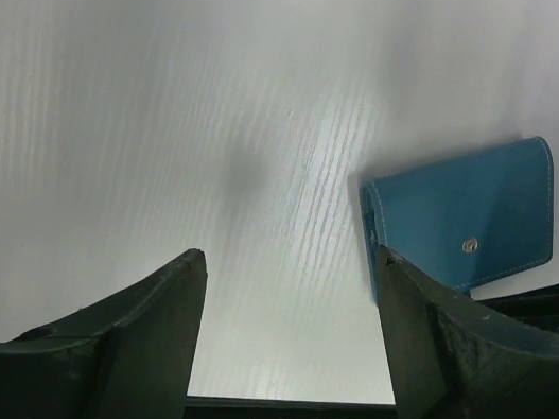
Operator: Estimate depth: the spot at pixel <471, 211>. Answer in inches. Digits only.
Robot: 8.4
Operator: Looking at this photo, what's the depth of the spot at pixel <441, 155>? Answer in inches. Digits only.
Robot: 8.7
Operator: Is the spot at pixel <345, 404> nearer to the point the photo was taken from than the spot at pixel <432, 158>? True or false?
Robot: False.
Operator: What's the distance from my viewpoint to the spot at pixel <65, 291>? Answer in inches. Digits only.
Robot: 7.7
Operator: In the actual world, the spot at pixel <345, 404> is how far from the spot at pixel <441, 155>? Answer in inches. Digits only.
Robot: 6.3
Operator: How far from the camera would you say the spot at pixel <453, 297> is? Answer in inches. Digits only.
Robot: 3.8
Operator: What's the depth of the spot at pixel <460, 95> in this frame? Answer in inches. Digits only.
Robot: 8.4
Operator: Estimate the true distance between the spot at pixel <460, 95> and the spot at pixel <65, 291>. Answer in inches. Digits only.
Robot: 8.6
